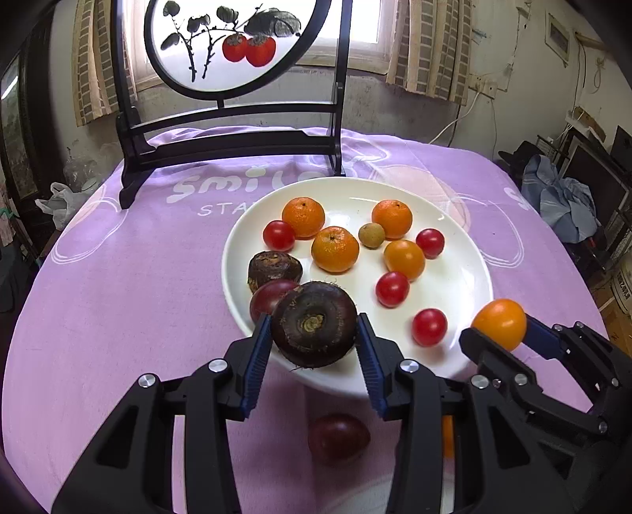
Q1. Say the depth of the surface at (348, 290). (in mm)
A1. Looks like 215 mm.

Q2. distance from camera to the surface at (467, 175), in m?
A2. The depth is 0.379 m.

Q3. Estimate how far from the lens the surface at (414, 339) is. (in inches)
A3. 6.8 in.

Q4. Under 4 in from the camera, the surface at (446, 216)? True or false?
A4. False

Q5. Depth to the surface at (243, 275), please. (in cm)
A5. Roughly 20.1 cm from the viewpoint.

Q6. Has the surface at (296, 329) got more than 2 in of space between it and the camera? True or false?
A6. True

